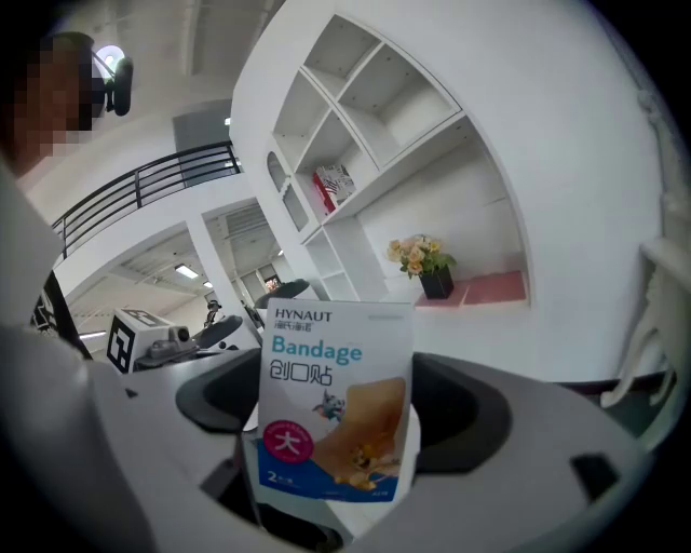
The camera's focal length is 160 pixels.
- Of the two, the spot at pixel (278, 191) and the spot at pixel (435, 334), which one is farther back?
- the spot at pixel (278, 191)
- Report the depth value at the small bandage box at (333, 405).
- 79 millimetres
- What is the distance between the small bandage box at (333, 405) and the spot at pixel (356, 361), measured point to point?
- 30 millimetres
